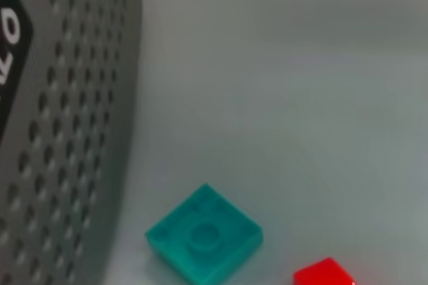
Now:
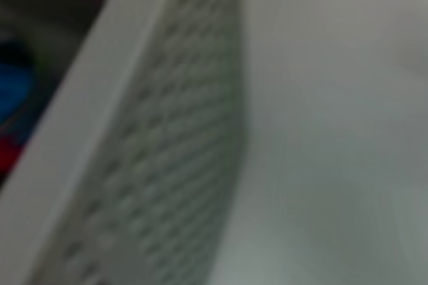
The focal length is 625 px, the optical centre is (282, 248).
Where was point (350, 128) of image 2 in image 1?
out of view
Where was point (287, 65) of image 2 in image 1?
out of view
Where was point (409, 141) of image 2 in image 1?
out of view
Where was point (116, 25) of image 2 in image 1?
out of view
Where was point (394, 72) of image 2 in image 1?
out of view
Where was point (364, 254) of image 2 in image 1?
[270, 73]
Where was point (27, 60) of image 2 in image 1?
out of view
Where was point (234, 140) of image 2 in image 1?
out of view
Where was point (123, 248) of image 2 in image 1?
out of view
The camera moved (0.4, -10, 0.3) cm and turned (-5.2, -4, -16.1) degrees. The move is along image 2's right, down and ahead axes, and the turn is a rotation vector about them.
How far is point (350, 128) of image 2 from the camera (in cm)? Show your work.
In image 1: out of view, so can't triangulate
Estimated depth ≈ 29.4 cm
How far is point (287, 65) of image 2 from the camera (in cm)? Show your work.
In image 1: out of view, so can't triangulate
Estimated depth ≈ 31.0 cm
